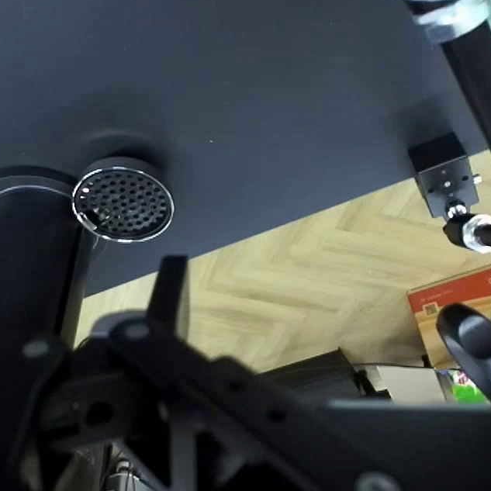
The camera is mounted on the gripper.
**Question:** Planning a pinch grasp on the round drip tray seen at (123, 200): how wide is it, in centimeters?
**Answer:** 8.9 cm

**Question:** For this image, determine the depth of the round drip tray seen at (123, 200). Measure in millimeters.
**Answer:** 512 mm

